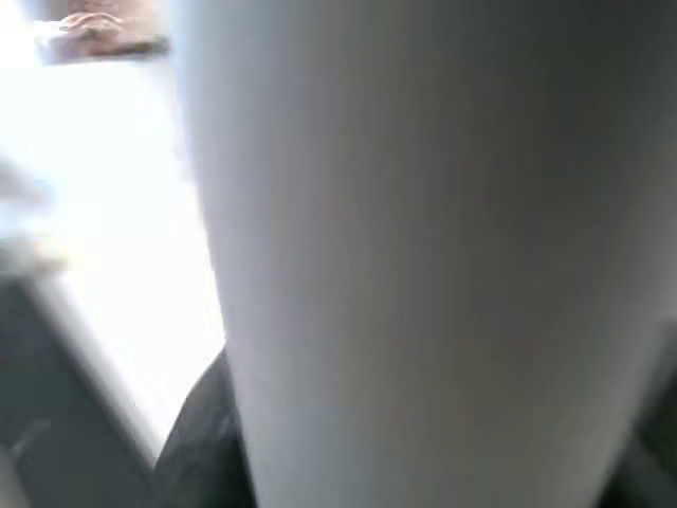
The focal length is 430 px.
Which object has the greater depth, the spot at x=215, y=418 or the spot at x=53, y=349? The spot at x=53, y=349
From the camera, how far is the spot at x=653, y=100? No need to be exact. Approx. 4 centimetres
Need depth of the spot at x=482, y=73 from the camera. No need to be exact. Approx. 4 centimetres
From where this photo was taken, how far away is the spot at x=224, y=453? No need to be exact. Approx. 6 centimetres
